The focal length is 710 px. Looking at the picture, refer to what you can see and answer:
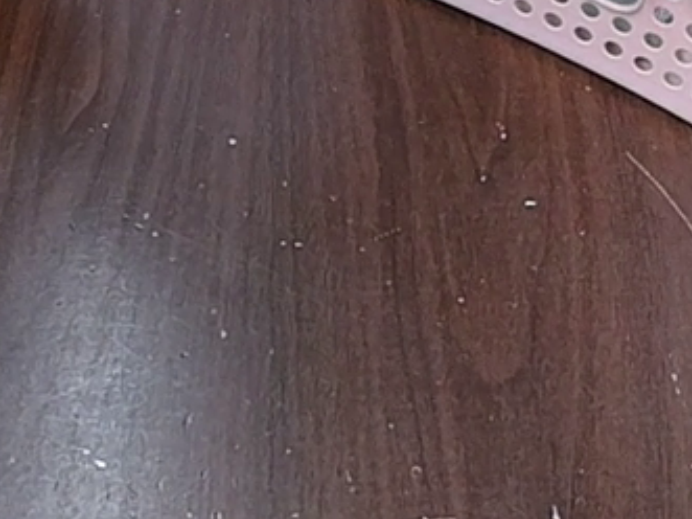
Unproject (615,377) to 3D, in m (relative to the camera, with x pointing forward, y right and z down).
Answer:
(0.245, 0.099, 0.042)

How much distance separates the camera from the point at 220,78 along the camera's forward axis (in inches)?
12.41

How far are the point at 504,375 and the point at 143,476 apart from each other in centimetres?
13.4

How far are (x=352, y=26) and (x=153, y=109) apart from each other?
0.332 ft

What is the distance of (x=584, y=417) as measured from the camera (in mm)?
239

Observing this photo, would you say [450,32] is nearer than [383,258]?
No

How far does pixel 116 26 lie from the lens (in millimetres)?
337

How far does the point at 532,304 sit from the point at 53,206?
7.94 inches

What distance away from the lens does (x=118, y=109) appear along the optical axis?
1.018 feet

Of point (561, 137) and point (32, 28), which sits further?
point (32, 28)

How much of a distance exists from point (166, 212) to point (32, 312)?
6.9 centimetres

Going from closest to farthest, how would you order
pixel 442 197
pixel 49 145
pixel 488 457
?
pixel 488 457 < pixel 442 197 < pixel 49 145

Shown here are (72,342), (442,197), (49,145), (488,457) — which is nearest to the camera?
(488,457)

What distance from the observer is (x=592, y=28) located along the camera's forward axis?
28.9 centimetres

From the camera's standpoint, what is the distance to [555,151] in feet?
0.953

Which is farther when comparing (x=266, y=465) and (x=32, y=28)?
(x=32, y=28)

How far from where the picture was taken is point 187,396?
0.248 m

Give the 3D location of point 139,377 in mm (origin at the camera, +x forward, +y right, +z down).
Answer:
(252, -76, 43)

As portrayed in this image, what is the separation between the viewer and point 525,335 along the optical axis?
0.833 feet

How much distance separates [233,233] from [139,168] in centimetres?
5.5

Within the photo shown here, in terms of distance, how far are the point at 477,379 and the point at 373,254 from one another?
6.2cm

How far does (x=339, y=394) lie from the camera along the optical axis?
0.247 m

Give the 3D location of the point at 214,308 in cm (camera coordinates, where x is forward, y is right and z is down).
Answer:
(26.3, -4.9, 1.8)
